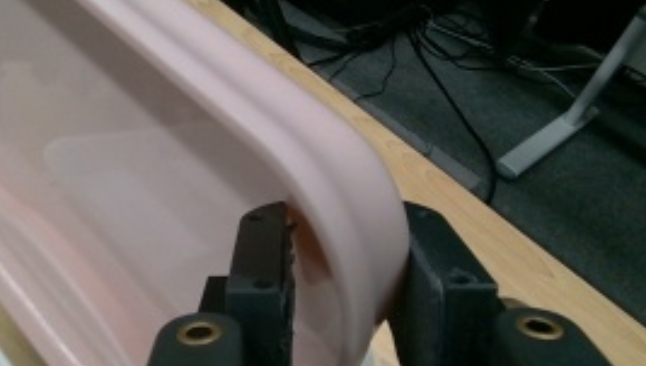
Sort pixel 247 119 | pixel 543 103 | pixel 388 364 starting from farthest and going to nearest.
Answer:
pixel 543 103 → pixel 388 364 → pixel 247 119

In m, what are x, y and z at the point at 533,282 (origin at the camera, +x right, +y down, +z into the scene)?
(0.167, 0.079, 0.424)

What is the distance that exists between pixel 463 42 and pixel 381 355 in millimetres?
1685

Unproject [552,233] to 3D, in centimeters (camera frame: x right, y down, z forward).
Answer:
(57.1, 12.8, 133.5)

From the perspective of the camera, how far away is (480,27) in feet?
6.317

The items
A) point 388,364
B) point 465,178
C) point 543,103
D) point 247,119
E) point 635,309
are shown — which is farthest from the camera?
point 543,103

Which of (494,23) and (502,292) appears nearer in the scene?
(502,292)

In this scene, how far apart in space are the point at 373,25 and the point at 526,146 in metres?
0.616

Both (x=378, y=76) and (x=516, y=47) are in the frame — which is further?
(x=516, y=47)

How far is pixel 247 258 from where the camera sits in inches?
3.12

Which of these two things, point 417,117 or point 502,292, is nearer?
point 502,292

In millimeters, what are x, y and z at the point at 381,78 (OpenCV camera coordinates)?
(177, -321, 1660)

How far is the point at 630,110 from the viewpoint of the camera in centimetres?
175.0

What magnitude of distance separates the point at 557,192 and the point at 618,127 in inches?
16.67

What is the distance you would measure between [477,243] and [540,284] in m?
0.057

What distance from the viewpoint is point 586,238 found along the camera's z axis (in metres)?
1.346

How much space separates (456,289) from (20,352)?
324 mm

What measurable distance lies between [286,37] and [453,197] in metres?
1.246

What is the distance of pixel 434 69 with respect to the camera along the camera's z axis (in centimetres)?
172.6

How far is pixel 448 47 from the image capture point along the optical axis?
6.014 feet

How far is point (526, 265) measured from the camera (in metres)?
0.433

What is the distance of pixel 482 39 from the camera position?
6.156 ft

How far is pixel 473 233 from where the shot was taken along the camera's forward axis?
0.446 meters
